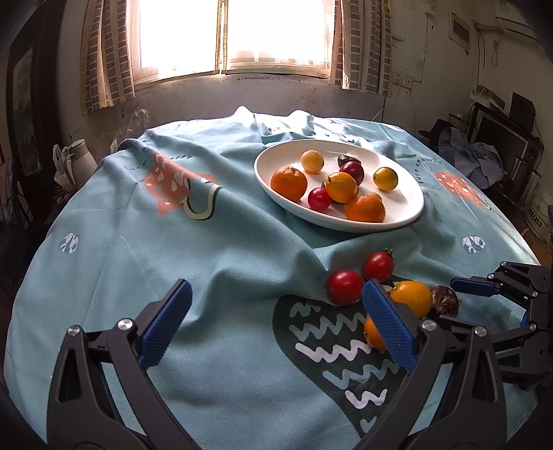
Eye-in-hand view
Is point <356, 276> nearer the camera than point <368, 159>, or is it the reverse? Point <356, 276>
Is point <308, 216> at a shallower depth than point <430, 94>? Yes
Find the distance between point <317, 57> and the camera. Around 0.836 m
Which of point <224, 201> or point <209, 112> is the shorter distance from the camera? Point <224, 201>
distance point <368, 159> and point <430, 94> Around 1.229 m
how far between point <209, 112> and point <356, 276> Around 1.068 m
